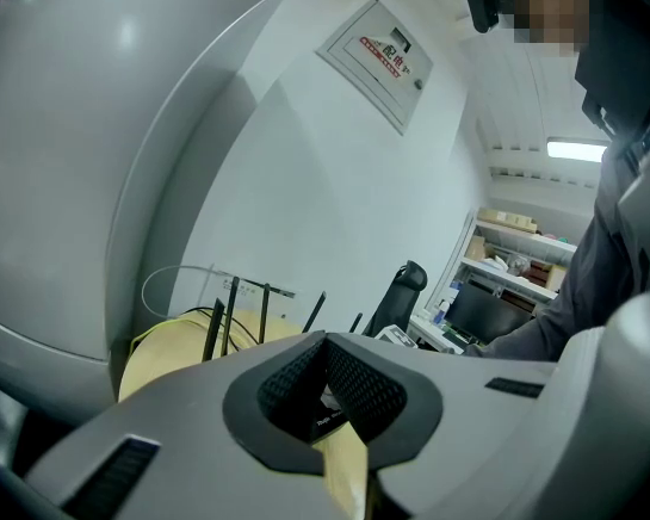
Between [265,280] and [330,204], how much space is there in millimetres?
357

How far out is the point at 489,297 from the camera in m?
1.191

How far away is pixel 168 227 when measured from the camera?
55.3 cm

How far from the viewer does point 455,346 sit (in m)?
1.122

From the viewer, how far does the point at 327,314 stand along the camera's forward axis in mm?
811

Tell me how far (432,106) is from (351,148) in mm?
619

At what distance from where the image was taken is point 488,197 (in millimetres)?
1837

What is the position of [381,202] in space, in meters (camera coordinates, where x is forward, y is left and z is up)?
(0.715, -0.239, 0.244)

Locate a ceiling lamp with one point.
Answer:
(575,152)

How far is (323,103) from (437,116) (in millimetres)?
698

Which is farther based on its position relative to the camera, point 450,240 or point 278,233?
point 450,240

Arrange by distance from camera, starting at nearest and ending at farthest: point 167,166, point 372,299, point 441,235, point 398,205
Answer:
point 167,166 → point 398,205 → point 372,299 → point 441,235

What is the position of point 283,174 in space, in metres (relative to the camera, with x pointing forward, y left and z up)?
(0.510, 0.131, 0.263)

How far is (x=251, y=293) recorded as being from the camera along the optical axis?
59.2cm

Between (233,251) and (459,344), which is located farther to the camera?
(459,344)

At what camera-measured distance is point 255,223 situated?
531 millimetres

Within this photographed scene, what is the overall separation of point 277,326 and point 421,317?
1393 millimetres

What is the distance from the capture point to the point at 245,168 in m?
0.455
